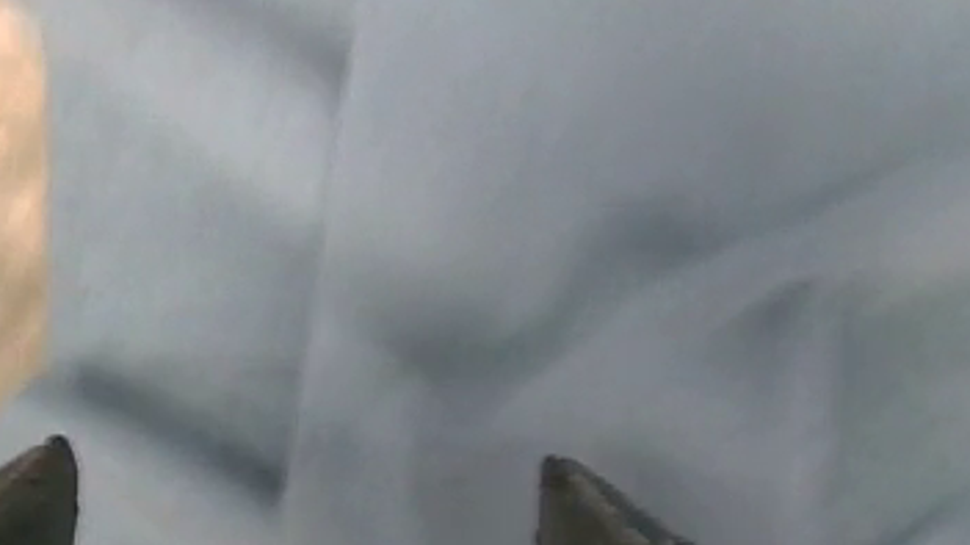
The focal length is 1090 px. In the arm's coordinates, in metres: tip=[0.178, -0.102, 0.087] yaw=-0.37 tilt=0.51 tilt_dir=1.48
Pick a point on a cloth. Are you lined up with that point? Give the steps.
Cloth: pixel (692, 84)
Where the gripper would land: (386, 280)
Error right in the picture ≈ 0.056 m
Error up in the picture ≈ 0.043 m
Picture right, in the arm's axes = (cos(yaw), sin(yaw)) = (cos(-0.37), sin(-0.37)) = (0.932, -0.362)
Picture up, in the arm's axes = (-sin(yaw), cos(yaw)) = (0.362, 0.932)
Move = error right × picture right + error up × picture up = 0.056 × (0.932, -0.362) + 0.043 × (0.362, 0.932) = (0.068, 0.020) m
New position = tip + move = (0.178, -0.102) + (0.068, 0.020) = (0.246, -0.082) m
Length of the move = √(0.068² + 0.020²) = 0.071 m
Lined up (within 0.02 m)? 0.071 ≥ 0.02, so no
